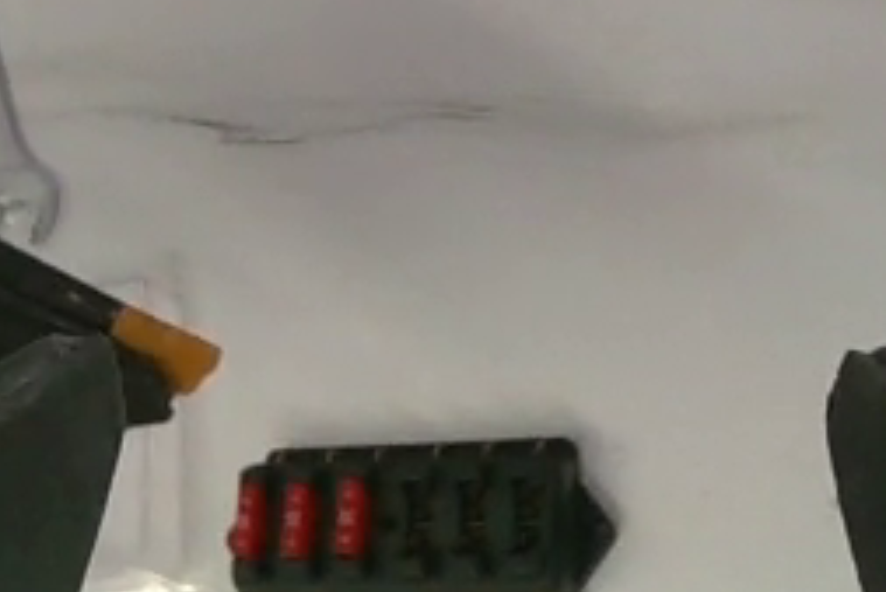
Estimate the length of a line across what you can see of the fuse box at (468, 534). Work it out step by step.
True span ≈ 10.5 cm
Endpoints: (229, 534), (614, 534)
Apparent span = 614 − 229 = 385 px
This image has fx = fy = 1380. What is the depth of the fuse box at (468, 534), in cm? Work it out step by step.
Distance = focal length × true span ÷ apparent span = 1380 × 10.5 ÷ 385 = 37.6 cm
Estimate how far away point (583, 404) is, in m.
0.398
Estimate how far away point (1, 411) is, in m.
0.116
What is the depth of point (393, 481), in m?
0.375
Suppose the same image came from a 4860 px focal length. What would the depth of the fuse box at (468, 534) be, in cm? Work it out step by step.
Distance = focal length × true span ÷ apparent span = 4860 × 10.5 ÷ 385 = 132.5 cm
